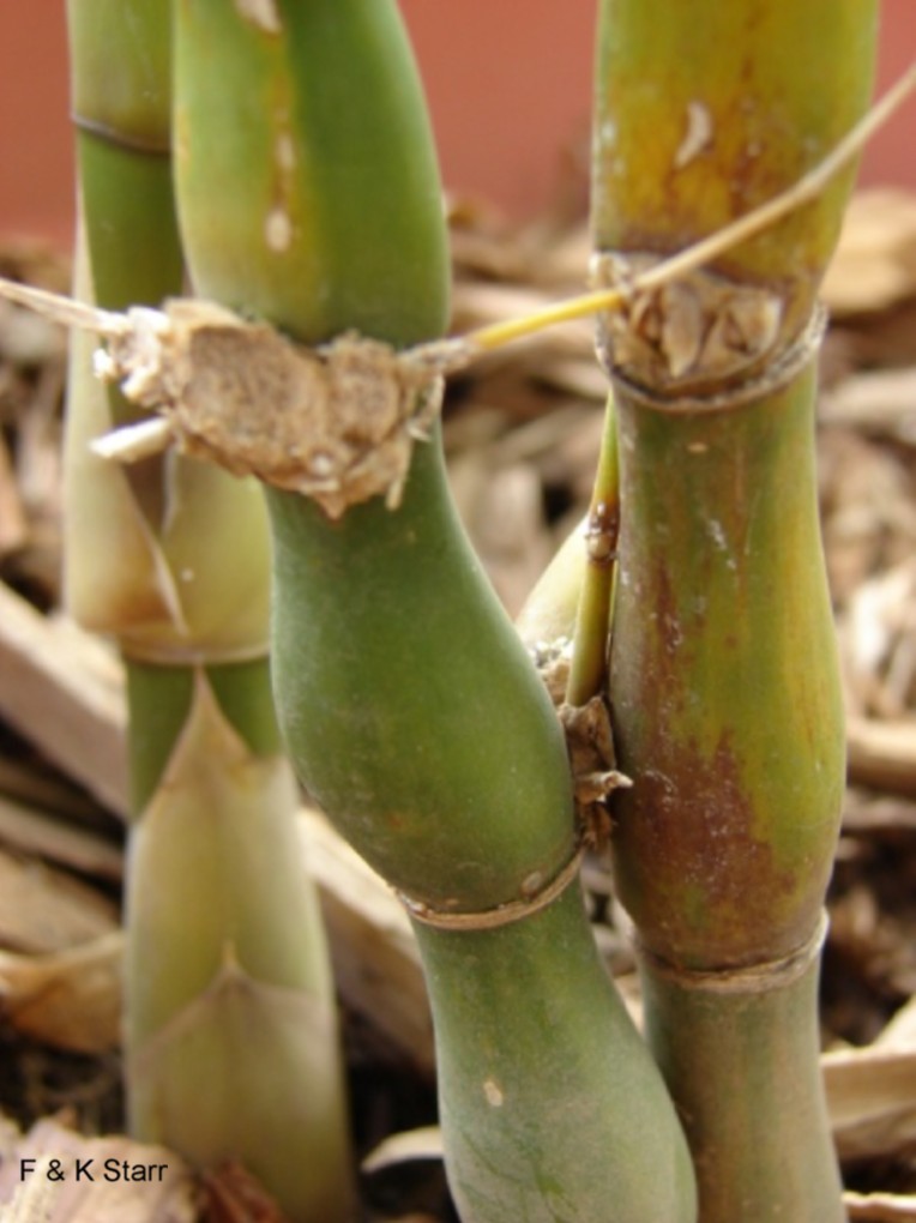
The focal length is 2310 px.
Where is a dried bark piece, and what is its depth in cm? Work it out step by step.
Location: (279, 401)
Endpoints: (108, 349), (423, 437)
Size in pixels = sqrt((423 - 108)**2 + (437 - 349)**2) = 327 px
Actual size ~ 3.5 cm
Distance from the camera = focal length * actual size / size in pixels = 2310 * 3.5 / 327 = 24.7 cm
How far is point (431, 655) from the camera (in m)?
0.270
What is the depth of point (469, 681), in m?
0.274
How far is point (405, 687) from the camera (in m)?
0.270
